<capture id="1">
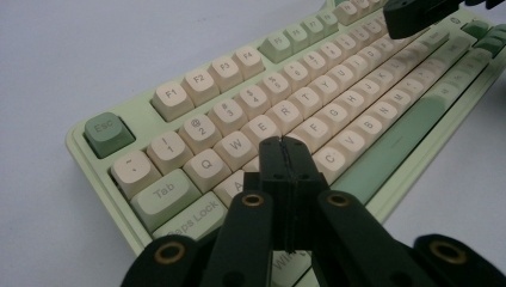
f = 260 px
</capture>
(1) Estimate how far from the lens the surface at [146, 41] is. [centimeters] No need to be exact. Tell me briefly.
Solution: Maybe 23 cm.
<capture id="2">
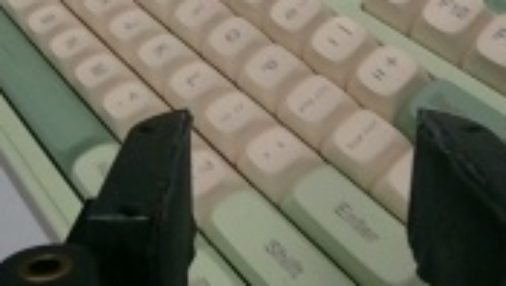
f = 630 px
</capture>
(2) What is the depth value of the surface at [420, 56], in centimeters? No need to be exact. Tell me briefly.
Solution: Somewhere near 18 cm.
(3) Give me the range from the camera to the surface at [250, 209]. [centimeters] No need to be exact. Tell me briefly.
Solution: About 16 cm.
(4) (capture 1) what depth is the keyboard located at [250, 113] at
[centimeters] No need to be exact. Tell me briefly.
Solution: Around 15 cm.
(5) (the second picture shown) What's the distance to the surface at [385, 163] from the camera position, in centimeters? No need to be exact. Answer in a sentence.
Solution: I'd estimate 16 cm.
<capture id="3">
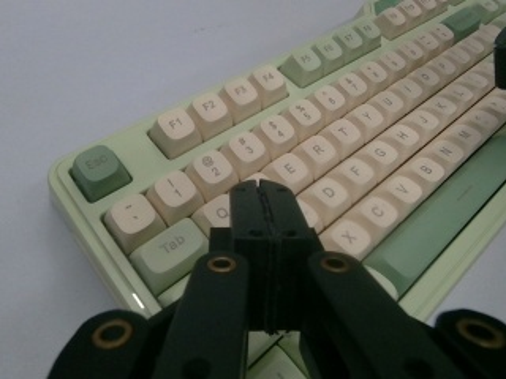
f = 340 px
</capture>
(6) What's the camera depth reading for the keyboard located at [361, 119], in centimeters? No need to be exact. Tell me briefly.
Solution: 18 cm from the camera.
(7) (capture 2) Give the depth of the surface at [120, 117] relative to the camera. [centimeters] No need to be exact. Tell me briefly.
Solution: Maybe 19 cm.
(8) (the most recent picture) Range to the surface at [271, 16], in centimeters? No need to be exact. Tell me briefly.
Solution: Estimated at 29 cm.
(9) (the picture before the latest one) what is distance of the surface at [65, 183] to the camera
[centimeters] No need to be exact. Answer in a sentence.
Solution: The surface at [65, 183] sits about 18 cm away.
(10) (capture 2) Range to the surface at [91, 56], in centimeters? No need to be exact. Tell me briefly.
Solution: Roughly 21 cm from the viewpoint.
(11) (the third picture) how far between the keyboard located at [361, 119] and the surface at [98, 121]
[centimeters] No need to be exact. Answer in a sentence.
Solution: It's about 15 cm.
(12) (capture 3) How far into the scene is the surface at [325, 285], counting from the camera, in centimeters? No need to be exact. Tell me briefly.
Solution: About 6 cm.
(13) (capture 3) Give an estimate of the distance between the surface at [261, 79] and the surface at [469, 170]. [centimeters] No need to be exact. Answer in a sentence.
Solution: I get 11 cm.
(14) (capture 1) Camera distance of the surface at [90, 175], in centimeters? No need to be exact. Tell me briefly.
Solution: Looks like 12 cm.
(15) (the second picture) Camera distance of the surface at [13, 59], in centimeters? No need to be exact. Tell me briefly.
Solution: Depth: 21 cm.
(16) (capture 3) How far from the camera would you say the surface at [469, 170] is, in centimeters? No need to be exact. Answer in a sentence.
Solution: I'd estimate 17 cm.
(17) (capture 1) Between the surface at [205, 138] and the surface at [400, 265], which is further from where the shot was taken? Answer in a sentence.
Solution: I think the surface at [205, 138].
